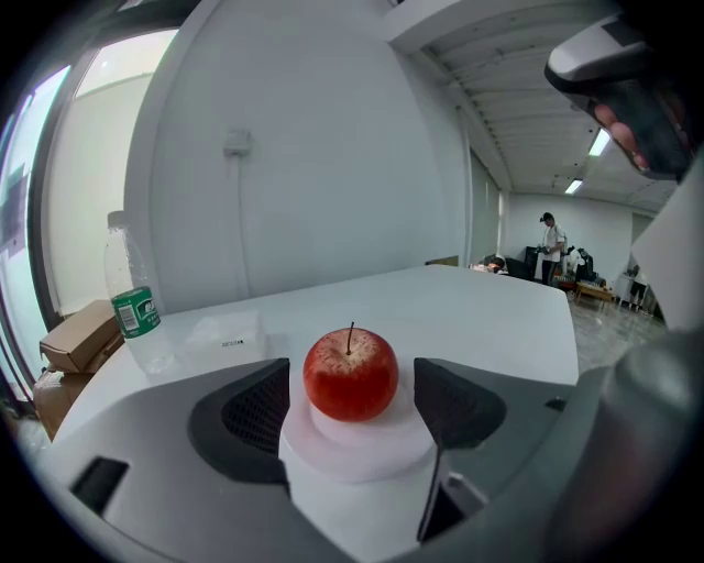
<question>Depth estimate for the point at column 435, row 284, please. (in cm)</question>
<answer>50.6 cm.</answer>
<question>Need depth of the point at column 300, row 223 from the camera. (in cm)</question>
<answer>56.1 cm.</answer>
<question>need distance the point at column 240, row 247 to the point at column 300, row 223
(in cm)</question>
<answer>22.1 cm.</answer>
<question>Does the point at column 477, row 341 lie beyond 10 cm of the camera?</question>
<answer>Yes.</answer>
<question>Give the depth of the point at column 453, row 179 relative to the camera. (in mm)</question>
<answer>1212 mm.</answer>
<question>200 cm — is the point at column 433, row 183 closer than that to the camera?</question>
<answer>Yes.</answer>
